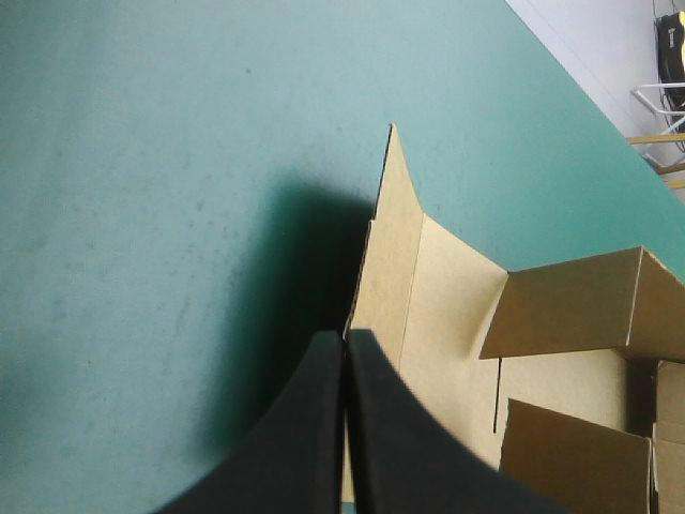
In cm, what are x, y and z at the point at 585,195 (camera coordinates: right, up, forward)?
(25.5, 3.6, 55.0)

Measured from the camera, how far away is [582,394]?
1.448ft

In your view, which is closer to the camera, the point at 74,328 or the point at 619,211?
the point at 74,328

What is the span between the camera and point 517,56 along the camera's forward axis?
507 mm

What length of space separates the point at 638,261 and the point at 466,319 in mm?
109

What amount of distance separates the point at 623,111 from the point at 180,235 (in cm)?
319.8

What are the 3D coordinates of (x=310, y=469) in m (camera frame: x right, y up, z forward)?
(-0.003, -0.030, 0.067)

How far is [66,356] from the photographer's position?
206 millimetres

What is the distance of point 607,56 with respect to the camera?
9.545 feet

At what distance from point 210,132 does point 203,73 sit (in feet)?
0.102

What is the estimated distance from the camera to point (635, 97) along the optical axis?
3.067 meters

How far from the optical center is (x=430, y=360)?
329 millimetres

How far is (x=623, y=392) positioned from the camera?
49.1cm

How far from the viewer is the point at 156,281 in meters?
0.234

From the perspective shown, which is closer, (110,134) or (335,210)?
(110,134)

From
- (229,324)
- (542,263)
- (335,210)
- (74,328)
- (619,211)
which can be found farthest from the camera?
(619,211)

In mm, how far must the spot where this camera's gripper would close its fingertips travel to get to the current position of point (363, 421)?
39

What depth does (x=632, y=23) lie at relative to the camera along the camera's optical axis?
3.291m

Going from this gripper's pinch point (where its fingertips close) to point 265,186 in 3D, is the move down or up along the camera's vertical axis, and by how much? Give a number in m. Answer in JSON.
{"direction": "up", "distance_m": 0.055}

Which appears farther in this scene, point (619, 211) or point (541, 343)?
point (619, 211)

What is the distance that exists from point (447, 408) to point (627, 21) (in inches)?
143.43

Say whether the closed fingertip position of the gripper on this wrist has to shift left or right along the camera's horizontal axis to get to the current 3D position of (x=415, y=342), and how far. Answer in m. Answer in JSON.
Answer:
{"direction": "right", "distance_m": 0.046}

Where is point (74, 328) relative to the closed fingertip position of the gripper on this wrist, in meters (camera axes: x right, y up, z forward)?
(-0.105, -0.007, 0.089)

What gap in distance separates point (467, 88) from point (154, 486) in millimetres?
360

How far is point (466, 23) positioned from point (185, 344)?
0.361 metres

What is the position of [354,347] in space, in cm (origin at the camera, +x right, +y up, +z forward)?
(0.3, -2.3, 10.5)

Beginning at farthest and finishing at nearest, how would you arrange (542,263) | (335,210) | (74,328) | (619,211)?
(619,211) > (542,263) > (335,210) > (74,328)
